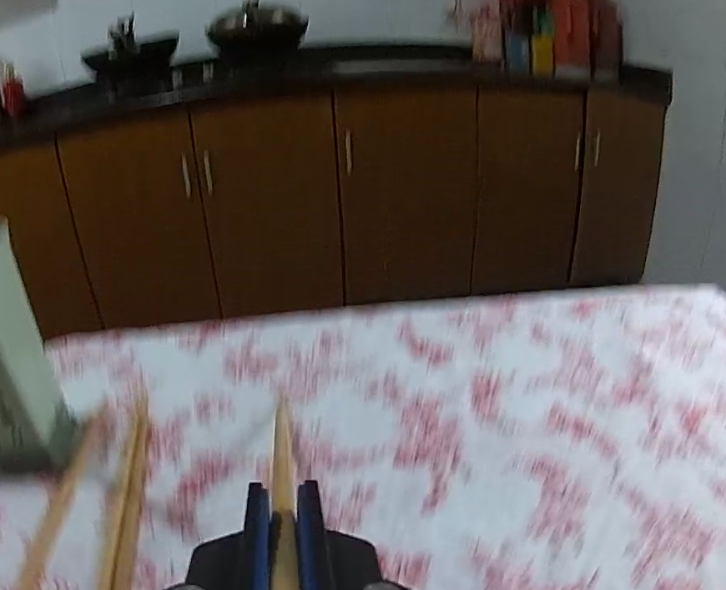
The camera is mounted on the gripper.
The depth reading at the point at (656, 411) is 31.3 cm.
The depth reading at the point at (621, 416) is 31.1 cm.
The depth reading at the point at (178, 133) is 125.2 cm.
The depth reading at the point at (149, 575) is 20.1 cm.
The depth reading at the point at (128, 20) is 124.2 cm.
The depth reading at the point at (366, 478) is 26.6 cm.
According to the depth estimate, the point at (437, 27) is 178.5 cm from the camera.
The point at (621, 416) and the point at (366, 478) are 18.2 cm apart.
